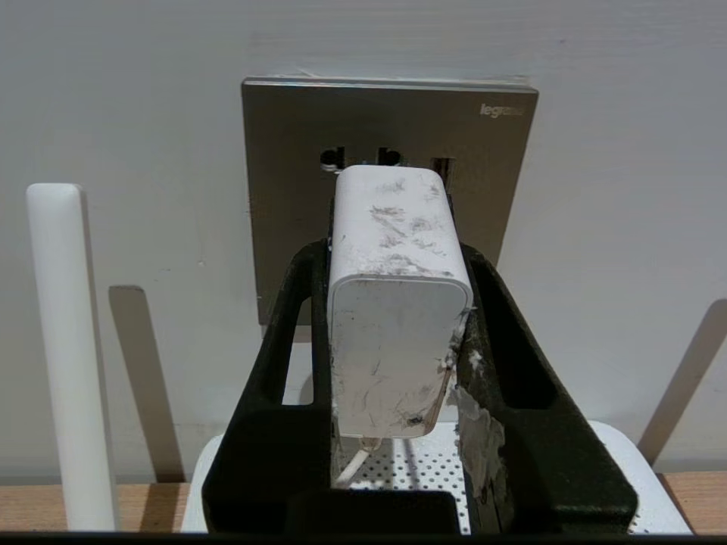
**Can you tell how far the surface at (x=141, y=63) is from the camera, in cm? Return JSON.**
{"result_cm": 14.0}

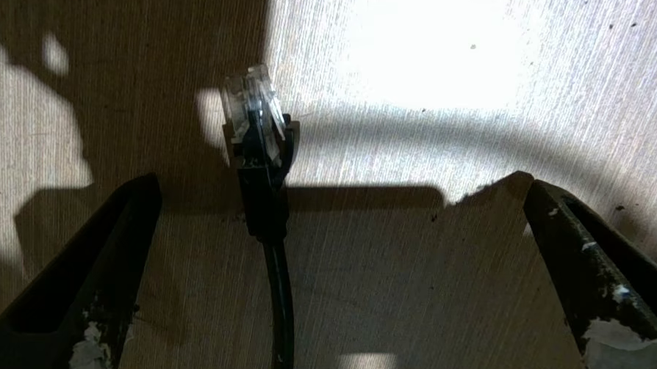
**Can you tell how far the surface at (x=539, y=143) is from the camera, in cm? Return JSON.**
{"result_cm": 12.6}

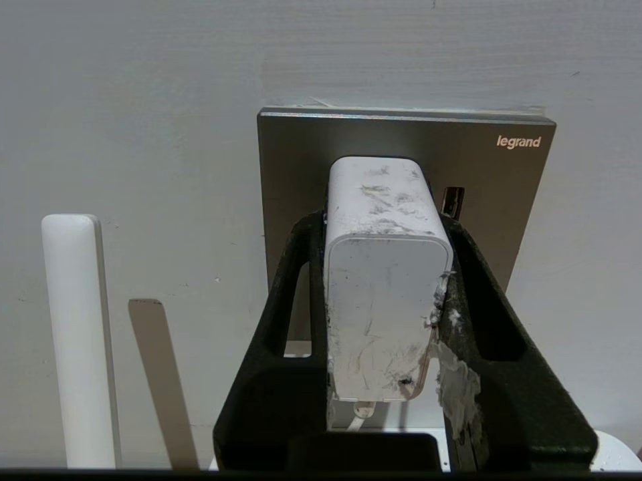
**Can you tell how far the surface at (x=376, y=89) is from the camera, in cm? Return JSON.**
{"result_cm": 12.7}

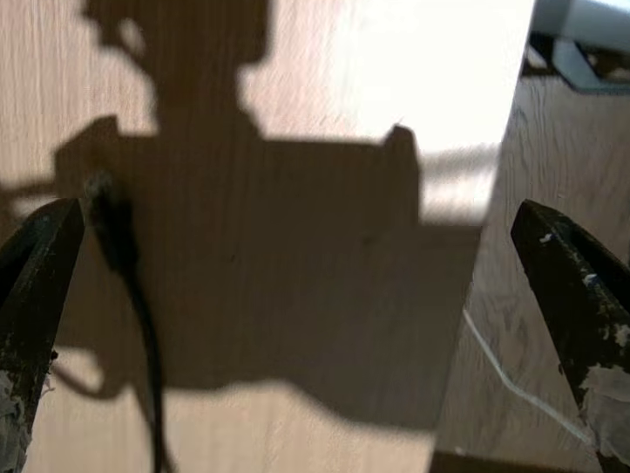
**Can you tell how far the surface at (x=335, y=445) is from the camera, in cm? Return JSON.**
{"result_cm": 26.2}

